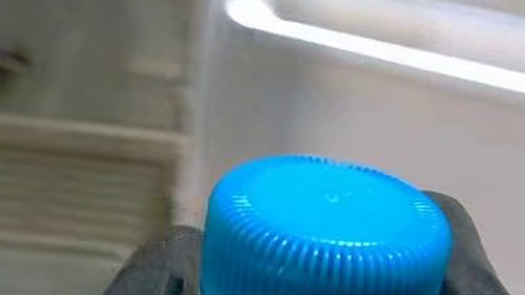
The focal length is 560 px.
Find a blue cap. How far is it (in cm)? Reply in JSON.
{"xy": [325, 252], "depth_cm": 6.0}
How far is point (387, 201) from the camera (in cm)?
7.1
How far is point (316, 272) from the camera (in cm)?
6.0
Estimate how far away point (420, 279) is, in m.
0.06
